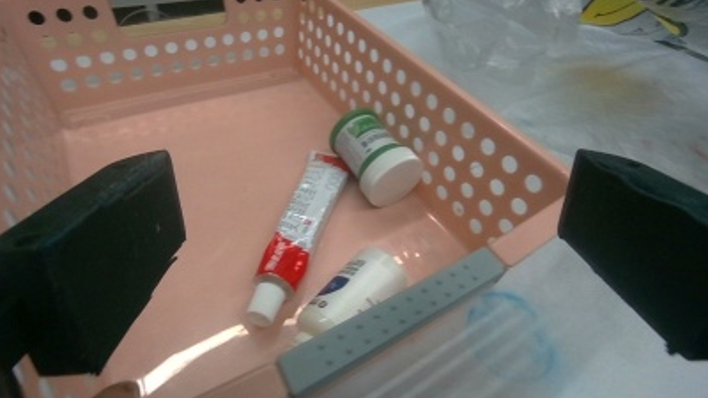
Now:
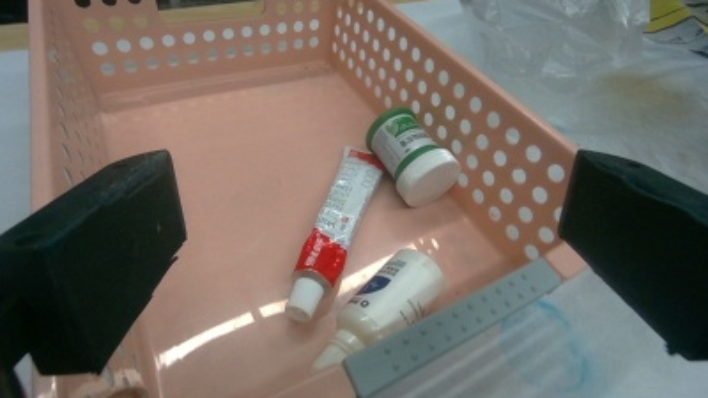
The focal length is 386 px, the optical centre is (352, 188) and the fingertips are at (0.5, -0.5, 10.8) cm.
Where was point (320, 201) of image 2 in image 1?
[283, 206]
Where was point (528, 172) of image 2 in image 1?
[484, 165]
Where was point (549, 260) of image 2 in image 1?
[493, 248]
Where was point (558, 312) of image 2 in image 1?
[525, 303]
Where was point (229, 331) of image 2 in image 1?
[191, 341]
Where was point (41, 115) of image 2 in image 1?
out of view
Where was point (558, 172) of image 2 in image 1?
[511, 163]
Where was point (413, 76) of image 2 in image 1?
[373, 78]
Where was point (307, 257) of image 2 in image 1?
[267, 261]
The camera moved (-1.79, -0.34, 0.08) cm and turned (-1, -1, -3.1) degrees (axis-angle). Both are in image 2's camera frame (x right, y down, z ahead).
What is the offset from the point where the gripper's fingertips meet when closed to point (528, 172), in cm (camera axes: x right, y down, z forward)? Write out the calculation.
In image 1: (484, 165)
Lens distortion: small
Corrected for the turn = (484, 165) rotated by (1, 1, 3.1) degrees = (493, 165)
Disparity in x = 493 - 528 = -35 px
Pixels from centre = 493 - 352 = 141 px
Depth = (focal length * move right - pixels from centre * move ahead) / disparity = (386 * (-1.79) - 141 * 0.08) / (-35) = (-690.94 - 11.28) / (-35) = -702.22 / (-35) = 20.1 cm
Right of the camera = (x - centre x) * depth / focal length = (528 - 352) * 20.1 / 386 = 9.2 cm
Down from the camera = (y - centre y) * depth / focal length = (172 - 188) * 20.1 / 386 = -0.8 cm
From the fingertips = (right, down, depth) - fingertips = (9.2, -0.8, 20.1) - (0.5, -0.5, 10.8) = (8.7, -0.3, 9.3) cm
Would closing now pinch that exact spot? no
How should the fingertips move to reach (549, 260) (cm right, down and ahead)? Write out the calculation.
In image 1: (493, 248)
Lens distortion: small
Corrected for the turn = (493, 248) rotated by (1, 1, 3.1) degrees = (497, 249)
Disparity in x = 497 - 549 = -52 px
Pixels from centre = 497 - 352 = 145 px
Depth = (focal length * move right - pixels from centre * move ahead) / disparity = (386 * (-1.79) - 145 * 0.08) / (-52) = (-690.94 - 11.6) / (-52) = -702.54 / (-52) = 13.5 cm
Right of the camera = (x - centre x) * depth / focal length = (549 - 352) * 13.5 / 386 = 6.9 cm
Down from the camera = (y - centre y) * depth / focal length = (260 - 188) * 13.5 / 386 = 2.5 cm
From the fingertips = (right, down, depth) - fingertips = (6.9, 2.5, 13.5) - (0.5, -0.5, 10.8) = (6.4, 3.0, 2.7) cm
Would closing now pinch that exact spot? no
